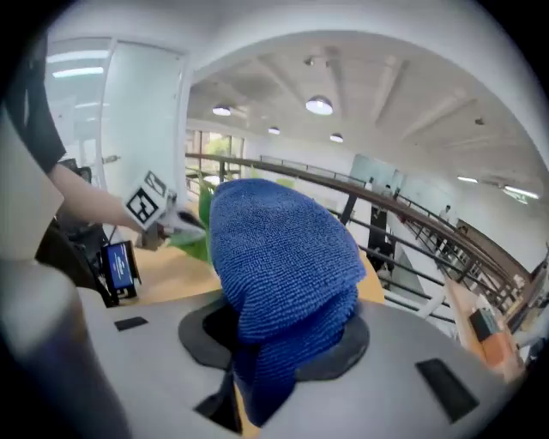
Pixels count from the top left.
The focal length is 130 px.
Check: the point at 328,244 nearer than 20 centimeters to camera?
Yep.

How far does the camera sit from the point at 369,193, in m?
0.766 meters.

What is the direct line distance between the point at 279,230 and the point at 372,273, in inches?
22.3 inches.

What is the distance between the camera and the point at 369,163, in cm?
428.9 centimeters.

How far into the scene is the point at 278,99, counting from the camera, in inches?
138.8 inches.

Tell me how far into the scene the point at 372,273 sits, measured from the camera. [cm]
43.2 centimeters.

